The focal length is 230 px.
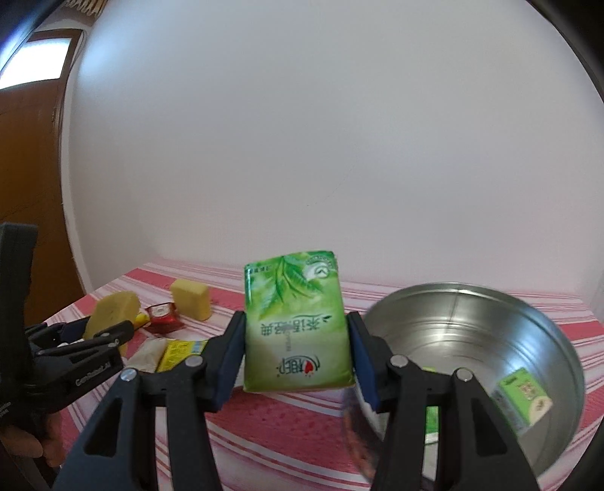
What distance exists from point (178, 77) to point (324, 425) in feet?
2.282

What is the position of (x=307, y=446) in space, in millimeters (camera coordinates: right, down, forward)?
(10, 162, 151)

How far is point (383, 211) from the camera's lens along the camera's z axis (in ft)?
1.183

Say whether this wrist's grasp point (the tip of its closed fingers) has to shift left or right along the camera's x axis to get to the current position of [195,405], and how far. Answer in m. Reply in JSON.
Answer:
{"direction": "left", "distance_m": 0.031}

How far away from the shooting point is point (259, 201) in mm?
436

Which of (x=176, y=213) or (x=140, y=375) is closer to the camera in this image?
(x=140, y=375)

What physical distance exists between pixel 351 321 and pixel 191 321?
0.959 feet

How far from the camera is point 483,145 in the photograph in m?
0.254

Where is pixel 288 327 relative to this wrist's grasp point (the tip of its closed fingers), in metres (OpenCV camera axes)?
(-0.005, -0.003, -0.023)

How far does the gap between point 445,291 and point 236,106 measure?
1.527 ft

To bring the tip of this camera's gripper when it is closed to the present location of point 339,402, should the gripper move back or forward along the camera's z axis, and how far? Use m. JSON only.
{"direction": "forward", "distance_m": 0.067}

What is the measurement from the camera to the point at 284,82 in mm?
327

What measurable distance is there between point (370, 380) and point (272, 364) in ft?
0.150

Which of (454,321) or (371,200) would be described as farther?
(371,200)

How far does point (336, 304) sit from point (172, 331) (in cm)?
28.9

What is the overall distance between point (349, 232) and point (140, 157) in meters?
0.594

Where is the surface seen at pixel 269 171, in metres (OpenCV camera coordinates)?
(-0.049, -0.153, 0.406)

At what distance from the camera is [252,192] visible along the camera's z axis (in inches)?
17.10

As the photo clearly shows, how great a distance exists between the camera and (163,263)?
0.568m

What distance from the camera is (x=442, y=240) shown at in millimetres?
339

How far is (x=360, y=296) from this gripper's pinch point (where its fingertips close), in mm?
276

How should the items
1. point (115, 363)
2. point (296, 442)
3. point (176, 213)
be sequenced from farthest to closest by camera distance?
1. point (176, 213)
2. point (296, 442)
3. point (115, 363)

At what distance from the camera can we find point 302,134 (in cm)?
35.8

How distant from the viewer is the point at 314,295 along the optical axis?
0.113 metres

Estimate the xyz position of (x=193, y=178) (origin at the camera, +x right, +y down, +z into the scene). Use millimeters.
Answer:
(-232, -175, 474)

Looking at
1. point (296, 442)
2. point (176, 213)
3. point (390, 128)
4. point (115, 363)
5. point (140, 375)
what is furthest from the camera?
point (176, 213)

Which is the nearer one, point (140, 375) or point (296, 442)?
point (140, 375)
